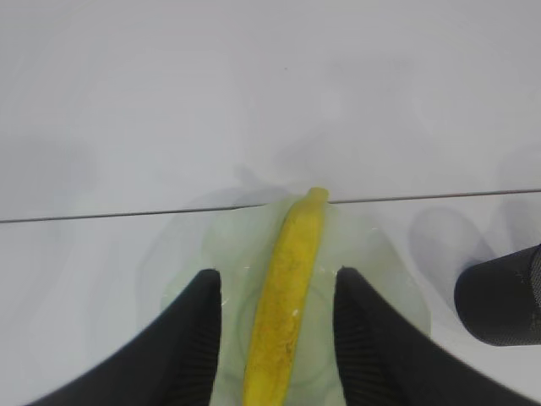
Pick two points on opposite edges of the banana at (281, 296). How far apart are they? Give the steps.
Physical size ≈ 3.7 cm
Edges: (262, 292), (305, 302)
Size in the image = √((305 - 262)² + (302 - 292)²) = 44 px
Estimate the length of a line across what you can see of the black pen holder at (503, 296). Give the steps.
Physical size ≈ 8.0 cm
Edges: (497, 258), (497, 345)
Size in the image = 345 - 258 = 87 px
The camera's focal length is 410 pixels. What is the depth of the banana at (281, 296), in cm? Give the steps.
Depth = focal length × physical size / size in the image = 410 × 3.7 / 44 = 34.5 cm
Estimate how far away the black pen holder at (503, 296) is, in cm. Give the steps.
Depth = focal length × physical size / size in the image = 410 × 8.0 / 87 = 37.7 cm
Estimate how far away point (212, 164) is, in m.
0.418
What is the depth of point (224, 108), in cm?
44.3
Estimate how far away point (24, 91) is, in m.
0.411
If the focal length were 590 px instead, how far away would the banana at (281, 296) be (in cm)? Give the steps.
Depth = focal length × physical size / size in the image = 590 × 3.7 / 44 = 49.6 cm
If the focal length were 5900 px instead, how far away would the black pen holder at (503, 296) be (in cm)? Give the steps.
Depth = focal length × physical size / size in the image = 5900 × 8.0 / 87 = 542.5 cm
